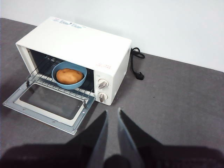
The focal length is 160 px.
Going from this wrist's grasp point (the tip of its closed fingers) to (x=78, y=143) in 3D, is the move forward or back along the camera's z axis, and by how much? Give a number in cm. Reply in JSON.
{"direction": "back", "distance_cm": 5.6}

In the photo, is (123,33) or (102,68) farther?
(123,33)

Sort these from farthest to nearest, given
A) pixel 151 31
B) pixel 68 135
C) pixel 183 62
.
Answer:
pixel 183 62 > pixel 151 31 > pixel 68 135

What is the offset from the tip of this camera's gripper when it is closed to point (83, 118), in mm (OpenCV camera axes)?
(-111, 98, 423)

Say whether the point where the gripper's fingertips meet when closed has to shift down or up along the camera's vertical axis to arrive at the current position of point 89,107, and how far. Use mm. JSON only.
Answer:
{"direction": "down", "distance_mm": 63}

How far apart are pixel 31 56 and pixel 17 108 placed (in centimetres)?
18.9

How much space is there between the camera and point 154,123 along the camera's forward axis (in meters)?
0.612

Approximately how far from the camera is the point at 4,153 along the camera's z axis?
0.495 metres

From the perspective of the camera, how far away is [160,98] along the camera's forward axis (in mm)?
692

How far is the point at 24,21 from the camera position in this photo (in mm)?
961

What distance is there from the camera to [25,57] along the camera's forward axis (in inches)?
22.69

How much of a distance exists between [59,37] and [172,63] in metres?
0.589

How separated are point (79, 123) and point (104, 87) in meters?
0.153

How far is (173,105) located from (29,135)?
1.849 ft

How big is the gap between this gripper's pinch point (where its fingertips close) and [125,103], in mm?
531

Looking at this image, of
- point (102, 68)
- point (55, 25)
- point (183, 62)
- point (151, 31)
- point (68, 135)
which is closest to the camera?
point (102, 68)

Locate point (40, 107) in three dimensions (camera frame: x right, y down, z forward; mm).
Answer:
(-286, 94, 615)

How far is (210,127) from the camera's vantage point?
62.1cm

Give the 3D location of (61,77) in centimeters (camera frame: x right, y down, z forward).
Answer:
(-18.1, -2.0, 54.3)

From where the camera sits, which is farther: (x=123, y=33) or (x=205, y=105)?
(x=123, y=33)

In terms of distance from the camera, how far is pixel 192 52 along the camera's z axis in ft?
2.656

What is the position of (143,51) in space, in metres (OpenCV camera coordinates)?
(0.161, -0.182, 0.891)

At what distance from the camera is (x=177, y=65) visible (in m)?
0.848

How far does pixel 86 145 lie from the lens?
63 mm

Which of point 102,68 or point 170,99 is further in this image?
point 170,99

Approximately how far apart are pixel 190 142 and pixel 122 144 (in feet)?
1.860

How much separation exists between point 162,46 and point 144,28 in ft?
0.458
